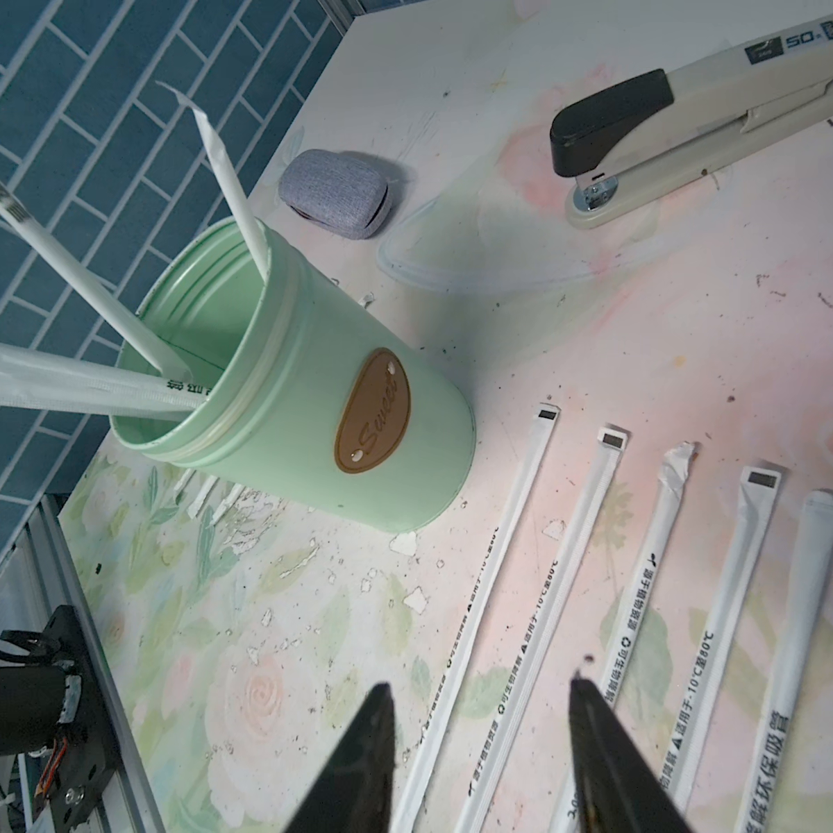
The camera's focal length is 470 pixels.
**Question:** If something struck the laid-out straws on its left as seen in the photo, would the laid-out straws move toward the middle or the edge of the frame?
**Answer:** the edge

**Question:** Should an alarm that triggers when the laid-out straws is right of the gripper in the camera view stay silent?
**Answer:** no

